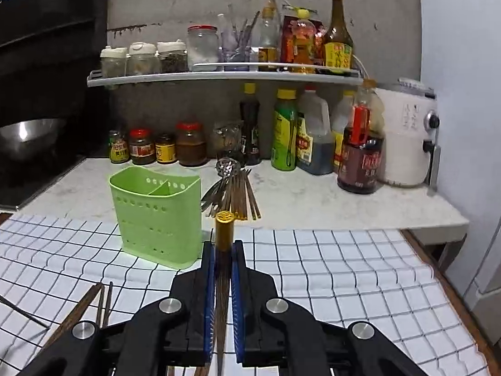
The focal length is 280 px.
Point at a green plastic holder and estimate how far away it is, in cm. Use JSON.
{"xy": [156, 207], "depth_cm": 39.5}
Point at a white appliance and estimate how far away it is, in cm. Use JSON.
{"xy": [411, 116], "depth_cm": 60.4}
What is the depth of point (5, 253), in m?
0.413
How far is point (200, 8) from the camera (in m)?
0.737
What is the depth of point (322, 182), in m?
0.745
